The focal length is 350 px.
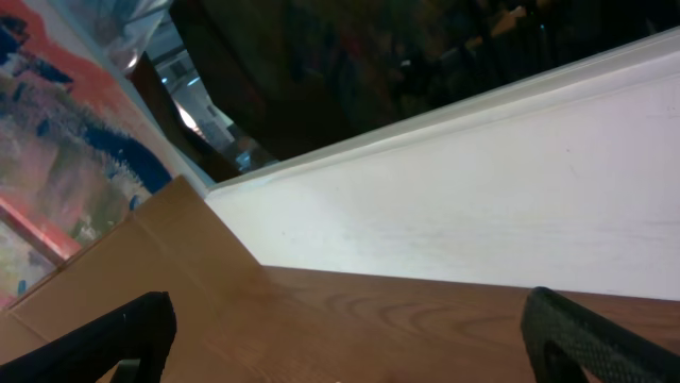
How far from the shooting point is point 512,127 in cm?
46.9

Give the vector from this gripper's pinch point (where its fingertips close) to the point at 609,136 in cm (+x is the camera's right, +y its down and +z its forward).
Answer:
(32.9, -9.9, 31.7)

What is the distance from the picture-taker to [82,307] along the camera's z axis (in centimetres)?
102.4

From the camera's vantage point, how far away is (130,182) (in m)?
1.15

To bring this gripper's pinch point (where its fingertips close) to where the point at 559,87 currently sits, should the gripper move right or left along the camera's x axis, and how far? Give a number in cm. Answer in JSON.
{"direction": "right", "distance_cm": 26.9}

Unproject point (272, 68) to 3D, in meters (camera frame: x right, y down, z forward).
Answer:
(-0.291, -0.549, 1.561)

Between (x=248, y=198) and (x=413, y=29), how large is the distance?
1.86 metres

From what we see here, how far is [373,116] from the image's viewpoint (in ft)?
6.41

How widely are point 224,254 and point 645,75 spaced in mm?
1270

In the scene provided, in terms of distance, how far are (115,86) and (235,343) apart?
931mm

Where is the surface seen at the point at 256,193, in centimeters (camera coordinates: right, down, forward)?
(-23.6, 1.0, 101.6)

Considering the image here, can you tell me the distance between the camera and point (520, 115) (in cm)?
45.5

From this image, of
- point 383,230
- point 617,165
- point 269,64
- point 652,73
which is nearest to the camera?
point 652,73

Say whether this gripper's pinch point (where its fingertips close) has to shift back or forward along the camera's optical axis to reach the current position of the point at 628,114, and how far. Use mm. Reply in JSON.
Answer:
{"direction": "forward", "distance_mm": 293}

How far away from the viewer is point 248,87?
57.99 inches

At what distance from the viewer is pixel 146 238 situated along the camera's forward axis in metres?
1.15

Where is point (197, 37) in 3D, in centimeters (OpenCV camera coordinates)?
(-34.5, -37.5, 84.7)

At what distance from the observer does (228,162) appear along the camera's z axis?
1092mm

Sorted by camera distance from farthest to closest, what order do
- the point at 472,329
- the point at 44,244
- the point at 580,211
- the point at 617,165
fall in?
the point at 44,244
the point at 472,329
the point at 580,211
the point at 617,165

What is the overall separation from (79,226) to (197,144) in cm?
42.9

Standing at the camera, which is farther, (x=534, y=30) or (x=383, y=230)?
(x=534, y=30)

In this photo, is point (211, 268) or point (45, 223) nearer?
point (45, 223)

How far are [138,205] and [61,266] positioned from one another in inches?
10.61

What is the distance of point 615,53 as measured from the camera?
38.6cm

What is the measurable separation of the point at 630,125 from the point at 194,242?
1.24 meters

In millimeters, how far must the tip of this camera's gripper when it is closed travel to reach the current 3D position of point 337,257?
926

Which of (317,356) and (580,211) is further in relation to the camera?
(317,356)
